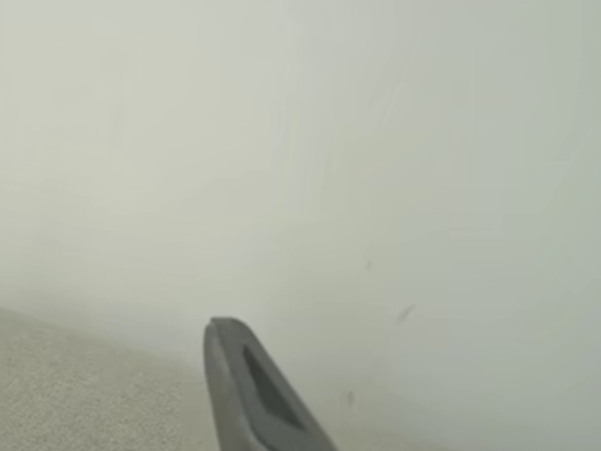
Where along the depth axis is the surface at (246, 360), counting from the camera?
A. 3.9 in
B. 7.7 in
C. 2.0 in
A
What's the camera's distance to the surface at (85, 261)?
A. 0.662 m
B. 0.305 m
A
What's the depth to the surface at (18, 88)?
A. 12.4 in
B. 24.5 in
B
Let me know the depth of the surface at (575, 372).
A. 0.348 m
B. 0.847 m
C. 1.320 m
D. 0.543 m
D
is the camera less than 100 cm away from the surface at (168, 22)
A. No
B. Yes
B
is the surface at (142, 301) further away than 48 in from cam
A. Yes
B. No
B
